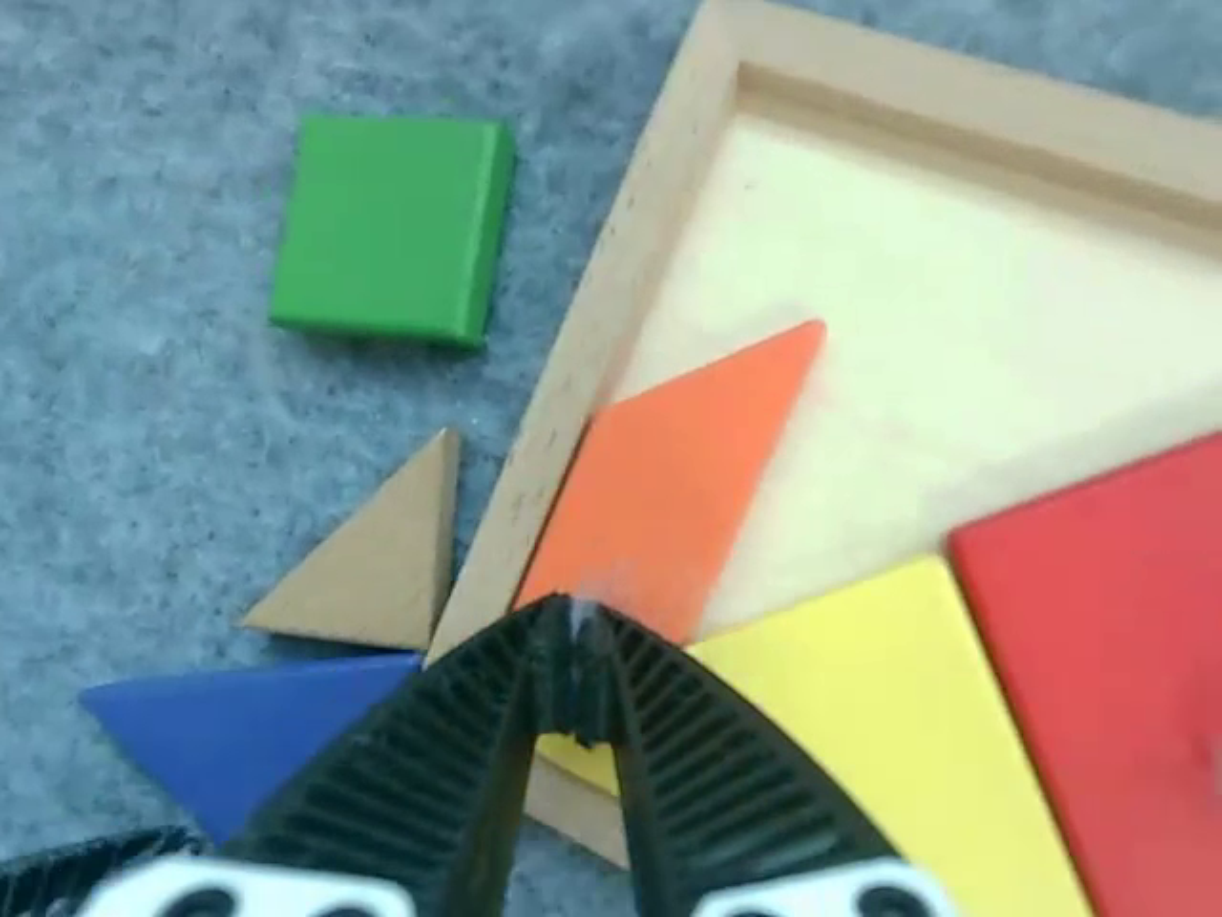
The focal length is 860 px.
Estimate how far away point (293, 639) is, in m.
0.145
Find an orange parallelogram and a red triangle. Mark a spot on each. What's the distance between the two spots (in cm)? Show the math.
Orange parallelogram: at (680, 480), depth ≈ 12.1 cm
Red triangle: at (1106, 650), depth ≈ 10.8 cm
Offset in the image plane ≈ 5.6 cm
Depth offset = 12.1 − 10.8 = 1.3 cm
Distance = √(offset in the image plane² + depth offset²) = √(5.6² + 1.3²) = 5.7 cm
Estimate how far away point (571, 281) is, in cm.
13.6
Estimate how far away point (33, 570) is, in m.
0.159
